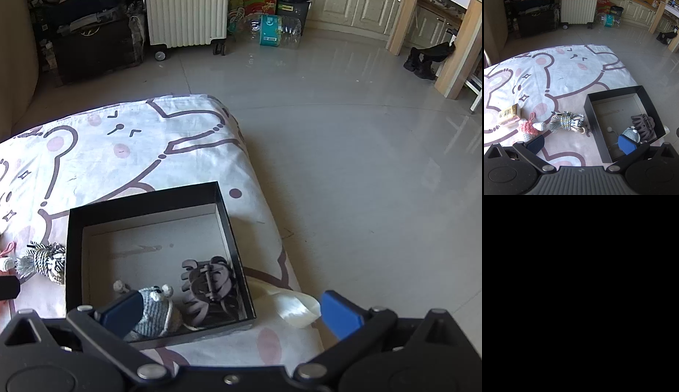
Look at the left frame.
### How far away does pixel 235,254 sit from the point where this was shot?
29.1 cm.

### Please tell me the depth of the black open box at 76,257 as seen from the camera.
28.8 cm.

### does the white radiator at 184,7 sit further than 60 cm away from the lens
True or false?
True.

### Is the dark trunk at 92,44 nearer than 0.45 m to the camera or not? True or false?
False.

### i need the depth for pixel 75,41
84.6 cm.

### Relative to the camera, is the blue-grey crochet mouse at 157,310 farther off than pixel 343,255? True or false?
False.

